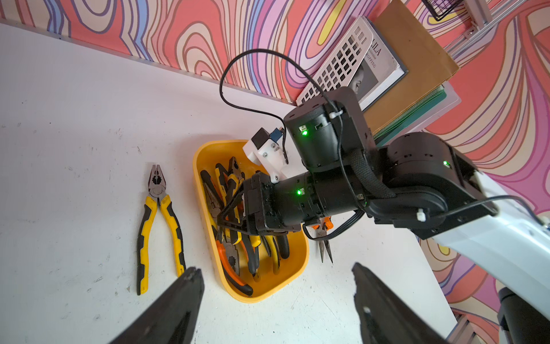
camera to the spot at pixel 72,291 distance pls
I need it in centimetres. I'd estimate 22.3 centimetres.
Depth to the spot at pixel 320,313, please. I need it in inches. Estimated at 14.4 inches.
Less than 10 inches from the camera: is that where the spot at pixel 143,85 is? No
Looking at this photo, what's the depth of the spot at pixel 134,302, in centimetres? Approximately 24.5 centimetres.
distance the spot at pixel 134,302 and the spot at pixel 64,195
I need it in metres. They're about 0.162 metres apart.
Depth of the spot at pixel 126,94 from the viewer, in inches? Approximately 14.4 inches.
